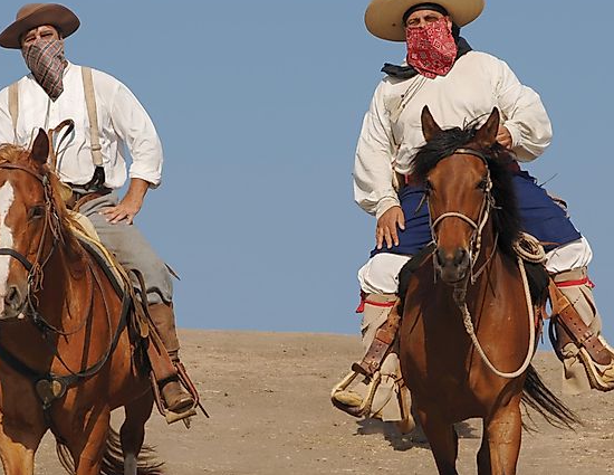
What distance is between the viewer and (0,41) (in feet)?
61.1

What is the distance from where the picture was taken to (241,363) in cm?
3532

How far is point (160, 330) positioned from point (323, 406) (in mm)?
13104

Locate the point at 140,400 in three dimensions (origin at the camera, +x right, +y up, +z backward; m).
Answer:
(-1.01, -0.98, -19.35)

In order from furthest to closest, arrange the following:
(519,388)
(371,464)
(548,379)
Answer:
(548,379) → (371,464) → (519,388)

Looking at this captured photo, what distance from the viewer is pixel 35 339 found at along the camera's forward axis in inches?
621

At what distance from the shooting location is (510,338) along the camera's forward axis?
56.7 feet

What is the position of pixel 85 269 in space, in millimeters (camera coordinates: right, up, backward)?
(-1132, -165, -16372)

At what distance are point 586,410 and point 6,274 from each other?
1649cm

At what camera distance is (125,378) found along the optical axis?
1693 centimetres

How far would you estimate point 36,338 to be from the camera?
51.7 ft

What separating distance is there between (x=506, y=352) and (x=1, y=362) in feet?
9.55

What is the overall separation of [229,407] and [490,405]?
1317 cm

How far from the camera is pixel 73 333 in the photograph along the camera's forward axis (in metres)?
16.0

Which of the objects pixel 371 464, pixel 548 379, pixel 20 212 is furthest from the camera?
pixel 548 379

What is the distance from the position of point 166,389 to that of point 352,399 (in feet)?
5.02

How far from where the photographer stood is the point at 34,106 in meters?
18.4

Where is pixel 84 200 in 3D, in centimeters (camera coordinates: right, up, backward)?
(-126, 21, -1814)

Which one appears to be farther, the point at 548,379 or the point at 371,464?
the point at 548,379

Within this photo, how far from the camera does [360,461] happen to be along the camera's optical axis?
26.2 m

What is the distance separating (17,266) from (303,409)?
51.8 ft

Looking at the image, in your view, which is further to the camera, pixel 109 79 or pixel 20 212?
pixel 109 79

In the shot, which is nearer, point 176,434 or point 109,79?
point 109,79
